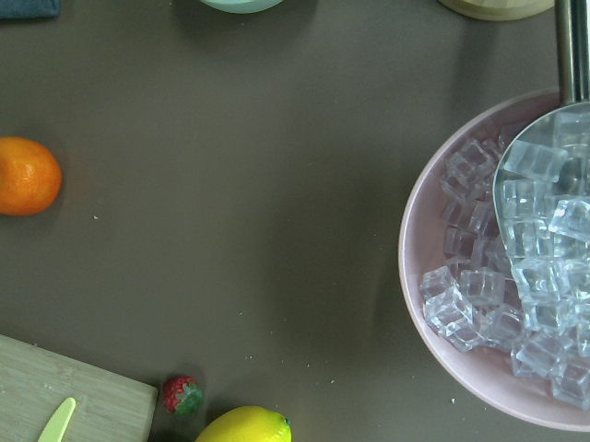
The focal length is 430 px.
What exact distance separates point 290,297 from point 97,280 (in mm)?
190

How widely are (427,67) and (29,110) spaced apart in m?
0.384

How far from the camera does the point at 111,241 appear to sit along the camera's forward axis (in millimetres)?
407

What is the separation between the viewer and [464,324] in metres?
0.289

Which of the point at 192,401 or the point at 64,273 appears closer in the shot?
the point at 192,401

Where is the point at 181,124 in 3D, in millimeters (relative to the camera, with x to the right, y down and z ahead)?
(-106, -88, 396)

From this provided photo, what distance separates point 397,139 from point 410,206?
11.8 centimetres

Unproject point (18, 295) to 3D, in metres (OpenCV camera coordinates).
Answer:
(-0.276, 0.076, 0.423)

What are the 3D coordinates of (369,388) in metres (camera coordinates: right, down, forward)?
(0.063, 0.144, 0.362)

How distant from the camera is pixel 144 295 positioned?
40.0cm

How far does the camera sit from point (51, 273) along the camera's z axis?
1.370ft

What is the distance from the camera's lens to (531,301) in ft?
0.858

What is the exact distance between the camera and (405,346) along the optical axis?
357 millimetres

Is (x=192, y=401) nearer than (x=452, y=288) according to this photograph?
No

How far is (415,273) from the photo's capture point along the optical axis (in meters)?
0.299

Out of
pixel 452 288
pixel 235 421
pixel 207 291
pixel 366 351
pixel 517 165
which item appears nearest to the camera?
pixel 517 165

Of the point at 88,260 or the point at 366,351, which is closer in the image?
the point at 366,351

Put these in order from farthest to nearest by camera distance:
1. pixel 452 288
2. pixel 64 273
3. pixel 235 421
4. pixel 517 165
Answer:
pixel 64 273 → pixel 235 421 → pixel 452 288 → pixel 517 165

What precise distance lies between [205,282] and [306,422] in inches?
6.00

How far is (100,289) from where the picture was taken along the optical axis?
40.8 centimetres

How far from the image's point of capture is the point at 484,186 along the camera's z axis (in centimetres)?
28.7

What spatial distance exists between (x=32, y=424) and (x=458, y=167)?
0.431 meters

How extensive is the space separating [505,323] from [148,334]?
0.994ft
